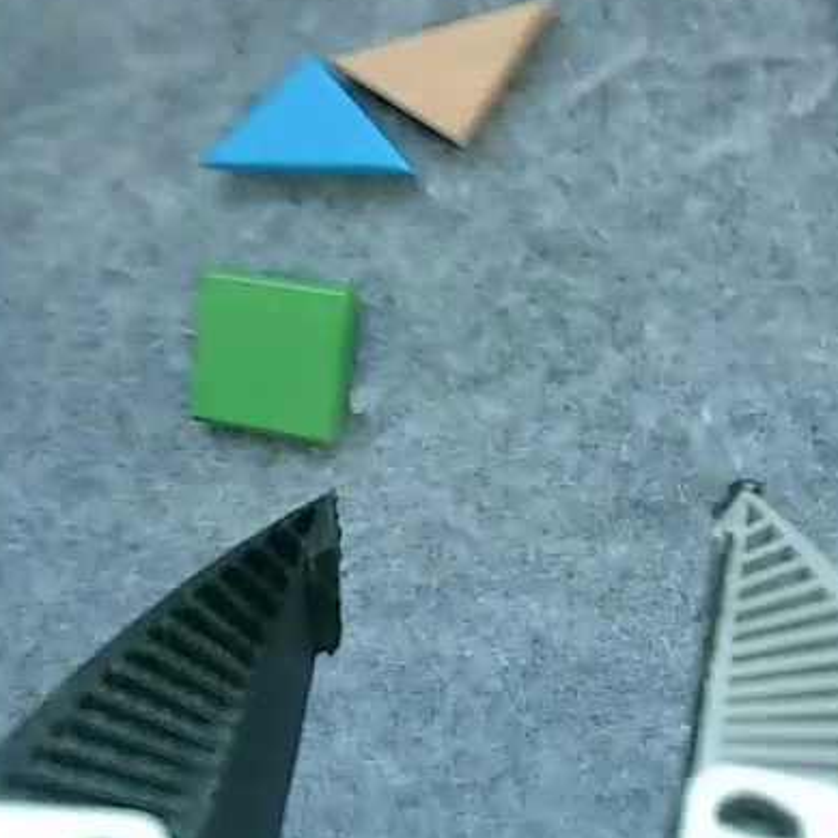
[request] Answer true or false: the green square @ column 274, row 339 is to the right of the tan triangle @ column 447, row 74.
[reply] false
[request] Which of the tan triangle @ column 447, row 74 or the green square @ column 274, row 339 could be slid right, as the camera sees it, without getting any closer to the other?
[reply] the tan triangle
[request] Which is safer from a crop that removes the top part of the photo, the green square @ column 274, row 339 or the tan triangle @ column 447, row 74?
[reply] the green square
